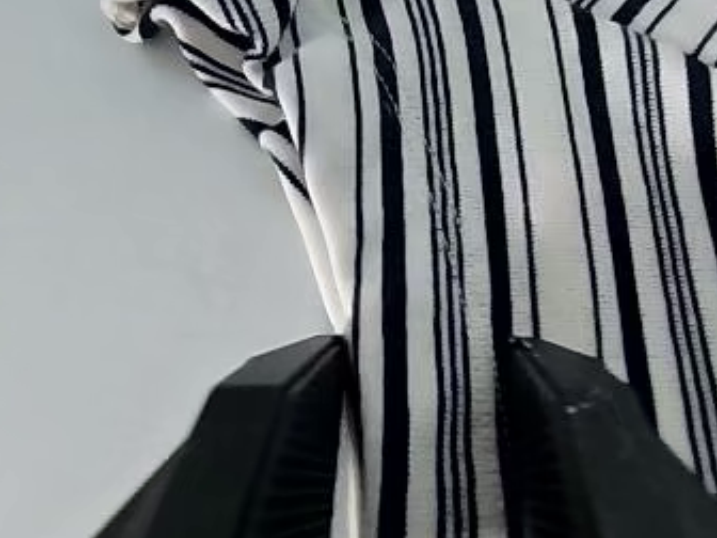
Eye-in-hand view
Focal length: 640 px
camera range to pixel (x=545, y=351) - 3 in.
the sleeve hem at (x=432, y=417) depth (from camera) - 4 in.
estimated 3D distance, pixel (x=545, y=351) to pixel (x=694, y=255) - 2 in.
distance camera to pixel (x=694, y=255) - 4 in.
